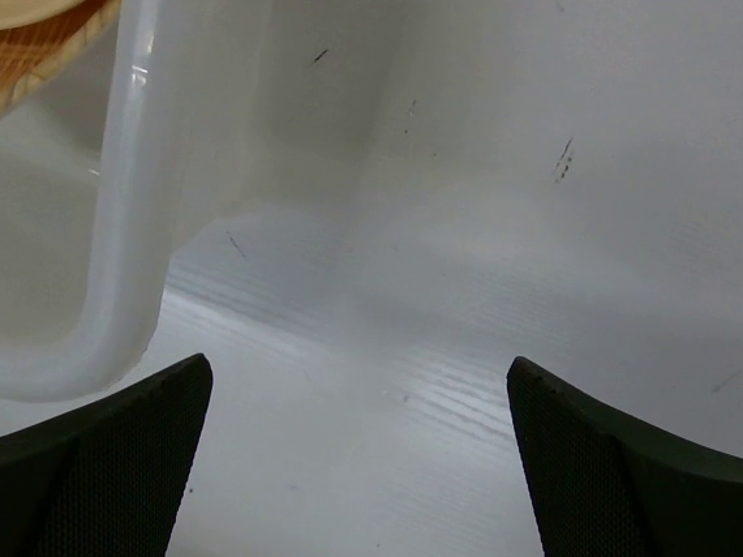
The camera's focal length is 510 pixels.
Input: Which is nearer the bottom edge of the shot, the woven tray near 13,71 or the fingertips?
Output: the fingertips
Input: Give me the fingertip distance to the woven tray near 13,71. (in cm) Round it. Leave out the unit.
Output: 18
